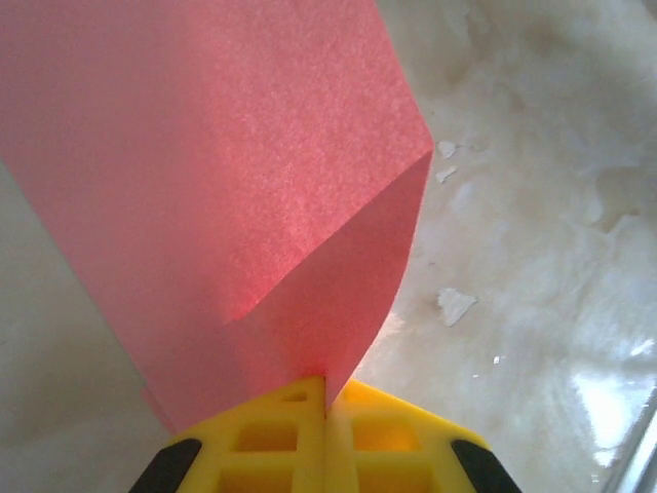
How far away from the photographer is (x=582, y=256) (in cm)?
17.2

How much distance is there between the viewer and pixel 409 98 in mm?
146

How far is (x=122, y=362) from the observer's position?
10.0cm

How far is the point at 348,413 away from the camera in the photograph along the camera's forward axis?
7.3 cm

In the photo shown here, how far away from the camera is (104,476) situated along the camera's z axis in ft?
0.313

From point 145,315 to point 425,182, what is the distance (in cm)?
10.0

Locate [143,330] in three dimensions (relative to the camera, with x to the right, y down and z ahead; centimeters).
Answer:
(-4.5, 2.0, 10.1)

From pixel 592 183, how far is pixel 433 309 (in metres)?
0.108

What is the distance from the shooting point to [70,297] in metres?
0.097

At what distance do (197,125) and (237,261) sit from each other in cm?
3.9

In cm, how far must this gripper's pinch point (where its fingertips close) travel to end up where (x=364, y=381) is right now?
3.4

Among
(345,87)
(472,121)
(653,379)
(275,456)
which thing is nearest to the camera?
(275,456)

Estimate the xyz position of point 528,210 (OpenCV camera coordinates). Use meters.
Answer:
(0.084, -0.016, 0.163)

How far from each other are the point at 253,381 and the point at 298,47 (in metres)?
0.104

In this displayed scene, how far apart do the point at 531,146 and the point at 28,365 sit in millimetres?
187

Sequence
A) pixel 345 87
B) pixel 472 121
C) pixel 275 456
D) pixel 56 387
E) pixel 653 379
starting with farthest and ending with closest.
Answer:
pixel 653 379
pixel 472 121
pixel 345 87
pixel 56 387
pixel 275 456

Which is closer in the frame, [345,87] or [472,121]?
[345,87]

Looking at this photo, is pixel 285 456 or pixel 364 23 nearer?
pixel 285 456

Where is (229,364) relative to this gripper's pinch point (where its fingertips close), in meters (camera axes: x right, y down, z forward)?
(-0.025, -0.005, 0.010)

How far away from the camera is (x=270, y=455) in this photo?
60 millimetres

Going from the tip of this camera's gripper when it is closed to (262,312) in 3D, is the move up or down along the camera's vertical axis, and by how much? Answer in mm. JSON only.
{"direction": "up", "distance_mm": 18}

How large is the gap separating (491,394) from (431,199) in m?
0.073

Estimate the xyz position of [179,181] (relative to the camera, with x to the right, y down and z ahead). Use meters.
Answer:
(-0.038, -0.018, 0.107)

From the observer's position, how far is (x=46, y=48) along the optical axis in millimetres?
101

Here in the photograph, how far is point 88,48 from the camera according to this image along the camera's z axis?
104 millimetres

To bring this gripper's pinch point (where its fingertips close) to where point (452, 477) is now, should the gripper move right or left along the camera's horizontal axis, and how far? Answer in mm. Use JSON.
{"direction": "right", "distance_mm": 17}

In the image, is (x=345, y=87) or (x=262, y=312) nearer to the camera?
(x=262, y=312)
